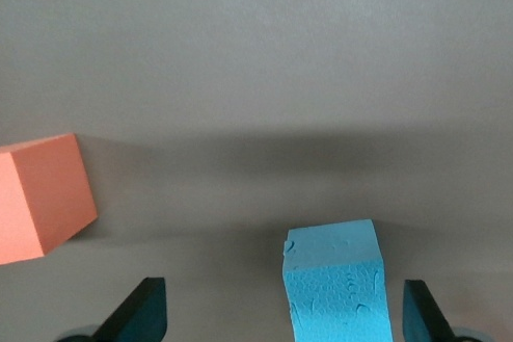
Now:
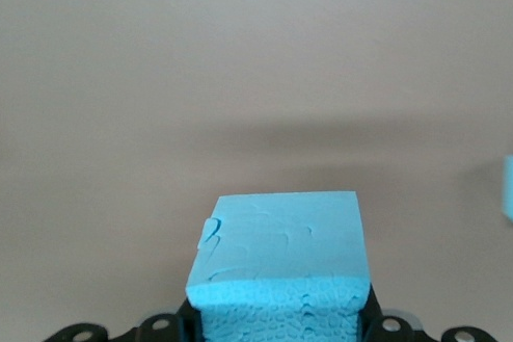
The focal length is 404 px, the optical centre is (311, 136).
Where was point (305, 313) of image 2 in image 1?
moved
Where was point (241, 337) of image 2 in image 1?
moved
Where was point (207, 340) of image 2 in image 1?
on the gripper
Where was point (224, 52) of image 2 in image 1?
[499, 94]
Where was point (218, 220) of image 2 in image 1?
moved
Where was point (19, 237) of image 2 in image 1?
[186, 334]
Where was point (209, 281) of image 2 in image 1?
moved
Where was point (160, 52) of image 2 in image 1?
[412, 93]
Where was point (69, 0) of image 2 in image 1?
[297, 21]
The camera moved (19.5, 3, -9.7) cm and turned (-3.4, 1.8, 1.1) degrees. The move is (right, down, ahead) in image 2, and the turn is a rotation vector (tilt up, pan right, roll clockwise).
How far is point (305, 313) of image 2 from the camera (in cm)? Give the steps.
Match in image 1: it moved, so can't triangulate
Depth by eye ≈ 12.2 cm
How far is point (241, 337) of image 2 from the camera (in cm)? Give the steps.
Match in image 1: it moved, so can't triangulate
Depth by eye ≈ 12.4 cm
